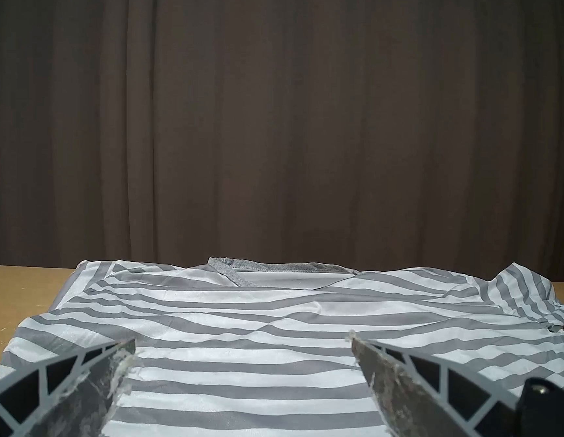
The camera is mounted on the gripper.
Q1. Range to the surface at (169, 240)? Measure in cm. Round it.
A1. Estimated at 100 cm.

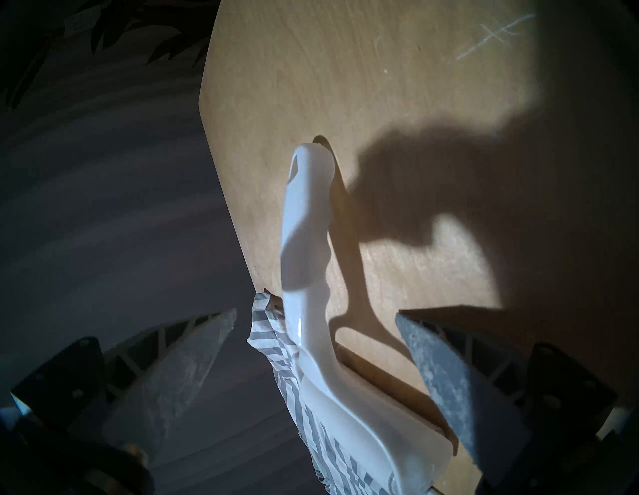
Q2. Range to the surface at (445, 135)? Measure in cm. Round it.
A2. Estimated at 7 cm.

